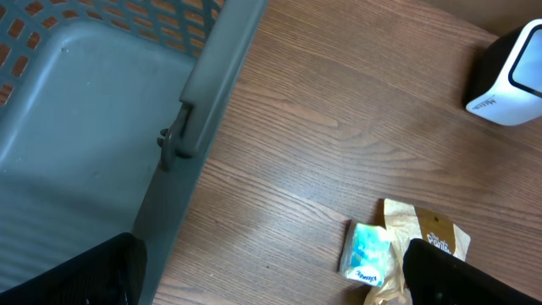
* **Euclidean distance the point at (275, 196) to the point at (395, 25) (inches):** 13.2
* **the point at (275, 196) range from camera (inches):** 15.0
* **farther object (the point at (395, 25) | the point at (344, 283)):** point at (395, 25)
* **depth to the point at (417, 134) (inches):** 16.4
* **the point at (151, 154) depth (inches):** 13.4
